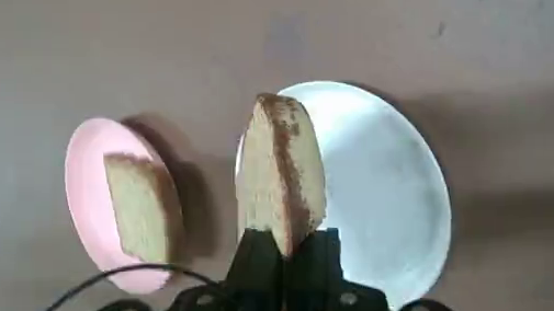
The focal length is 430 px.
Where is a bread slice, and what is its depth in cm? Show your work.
Location: (140, 184)
Endpoints: (134, 156), (156, 262)
Apparent size = √((156 − 134)² + (262 − 156)²) = 108 px
True size ≈ 10.5 cm
Depth = focal length × true size / apparent size = 430 × 10.5 / 108 = 41.8 cm
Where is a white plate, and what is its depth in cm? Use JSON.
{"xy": [388, 209], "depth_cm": 31.1}
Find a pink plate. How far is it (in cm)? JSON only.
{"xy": [99, 136], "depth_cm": 48.2}
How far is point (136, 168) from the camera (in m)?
0.406
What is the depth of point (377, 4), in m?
0.295
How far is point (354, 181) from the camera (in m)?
0.323
